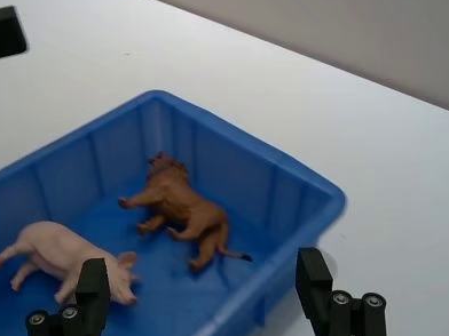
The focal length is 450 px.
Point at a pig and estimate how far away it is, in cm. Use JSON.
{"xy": [55, 248], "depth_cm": 29.4}
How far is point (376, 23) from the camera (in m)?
0.480
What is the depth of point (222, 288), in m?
0.307
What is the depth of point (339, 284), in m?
0.309
